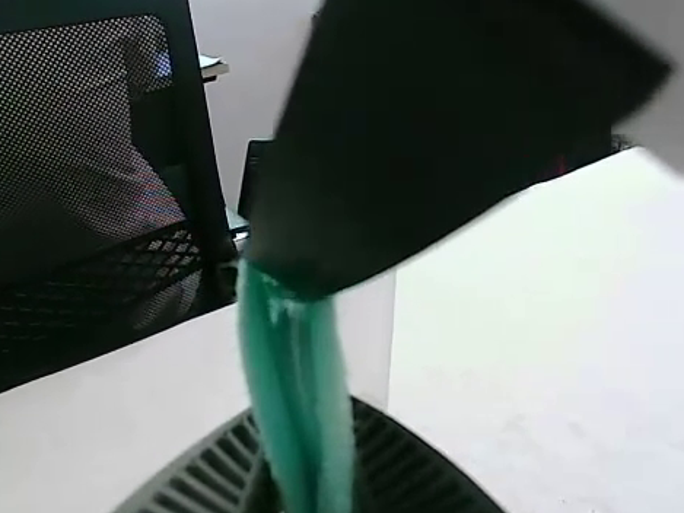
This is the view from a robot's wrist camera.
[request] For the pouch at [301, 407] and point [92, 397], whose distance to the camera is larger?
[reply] Point [92, 397].
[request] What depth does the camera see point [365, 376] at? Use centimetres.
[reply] About 42.6 centimetres.
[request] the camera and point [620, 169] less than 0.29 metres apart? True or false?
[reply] False.
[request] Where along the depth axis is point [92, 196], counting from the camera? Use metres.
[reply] About 0.753 metres.
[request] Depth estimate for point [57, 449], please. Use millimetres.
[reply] About 408 millimetres.
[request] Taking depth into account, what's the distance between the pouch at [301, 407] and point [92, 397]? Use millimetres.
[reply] About 379 millimetres.
